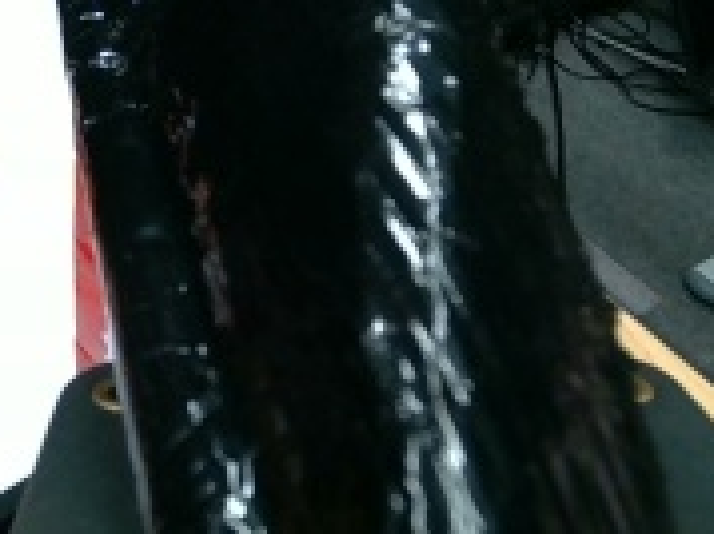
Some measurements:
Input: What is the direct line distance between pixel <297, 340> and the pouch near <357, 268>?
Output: 7mm.
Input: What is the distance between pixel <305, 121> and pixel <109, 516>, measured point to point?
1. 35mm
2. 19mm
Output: 1
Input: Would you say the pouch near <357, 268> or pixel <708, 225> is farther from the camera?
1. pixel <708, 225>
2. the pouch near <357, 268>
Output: 1
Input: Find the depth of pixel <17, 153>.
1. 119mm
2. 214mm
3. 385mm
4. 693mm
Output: 3
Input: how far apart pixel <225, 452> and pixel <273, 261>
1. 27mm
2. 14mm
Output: 2
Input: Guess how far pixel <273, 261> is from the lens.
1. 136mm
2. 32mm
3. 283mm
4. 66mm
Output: 4
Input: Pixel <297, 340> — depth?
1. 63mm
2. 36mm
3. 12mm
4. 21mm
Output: 1
